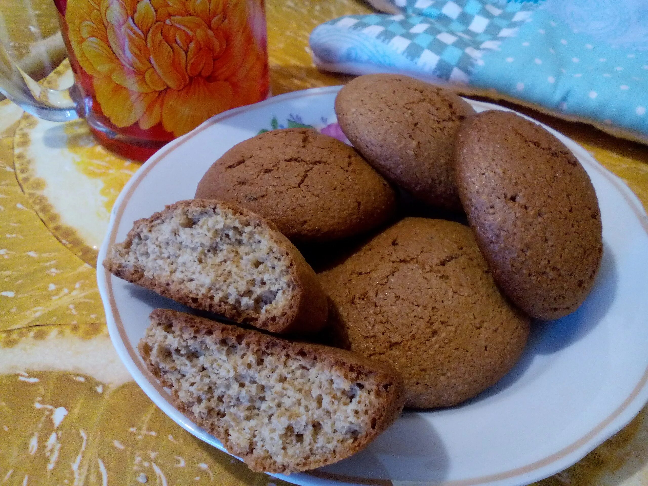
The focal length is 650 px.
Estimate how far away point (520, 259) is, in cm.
17.9
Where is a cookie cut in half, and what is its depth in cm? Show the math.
Position in the image: (271, 390)
Endpoints: (140, 350), (385, 427)
Size in pixels = √((385 - 140)² + (427 - 350)²) = 257 px
Real size ≈ 6.2 cm
Depth = focal length · real size / size in pixels = 650 · 6.2 / 257 = 15.7 cm
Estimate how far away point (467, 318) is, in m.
0.183
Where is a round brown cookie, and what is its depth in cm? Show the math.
Position in the image: (426, 311)
Endpoints: (354, 252), (504, 373)
Size in pixels = √((504 - 354)² + (373 - 252)²) = 193 px
Real size ≈ 5.5 cm
Depth = focal length · real size / size in pixels = 650 · 5.5 / 193 = 18.5 cm
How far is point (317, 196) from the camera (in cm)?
19.1
